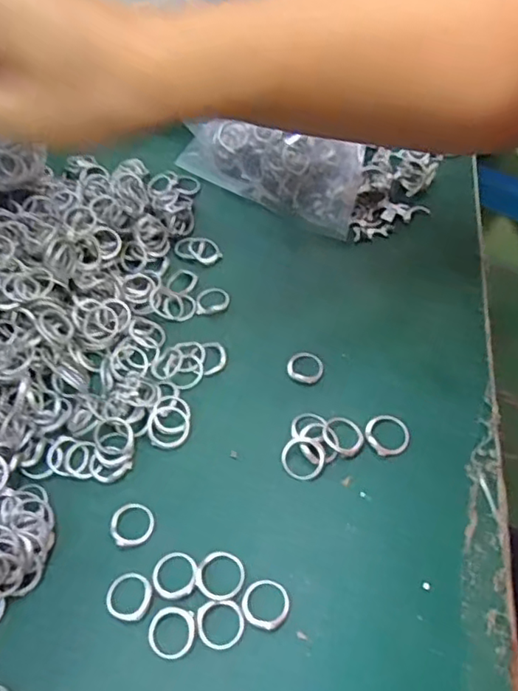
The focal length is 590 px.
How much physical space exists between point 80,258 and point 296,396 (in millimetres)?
165

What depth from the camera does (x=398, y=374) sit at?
334 mm

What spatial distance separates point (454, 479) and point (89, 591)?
18.6 centimetres

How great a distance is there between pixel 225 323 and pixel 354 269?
0.09 meters

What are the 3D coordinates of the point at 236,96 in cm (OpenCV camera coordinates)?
(-0.9, -10.2, 24.2)

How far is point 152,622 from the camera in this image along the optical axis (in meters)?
0.26

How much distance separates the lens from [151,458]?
1.020 ft

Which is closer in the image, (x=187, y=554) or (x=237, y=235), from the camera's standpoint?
(x=187, y=554)

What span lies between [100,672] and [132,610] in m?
0.03

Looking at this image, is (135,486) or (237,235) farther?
(237,235)

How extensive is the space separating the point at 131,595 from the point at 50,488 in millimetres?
72

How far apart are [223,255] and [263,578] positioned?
0.21 m

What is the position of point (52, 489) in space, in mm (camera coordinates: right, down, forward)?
(-107, 75, 303)

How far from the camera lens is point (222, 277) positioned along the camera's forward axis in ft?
1.25

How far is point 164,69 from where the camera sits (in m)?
0.23

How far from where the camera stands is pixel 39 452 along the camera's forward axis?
12.21 inches

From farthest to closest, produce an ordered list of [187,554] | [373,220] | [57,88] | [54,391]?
[373,220]
[54,391]
[187,554]
[57,88]

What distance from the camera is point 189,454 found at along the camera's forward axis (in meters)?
0.31

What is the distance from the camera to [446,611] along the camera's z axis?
26.0 centimetres

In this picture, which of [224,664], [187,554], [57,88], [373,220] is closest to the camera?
[57,88]

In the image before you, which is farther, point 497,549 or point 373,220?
point 373,220

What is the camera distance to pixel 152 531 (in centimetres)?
28.8

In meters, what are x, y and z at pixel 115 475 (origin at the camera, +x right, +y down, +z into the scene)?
(-0.075, 0.068, 0.305)
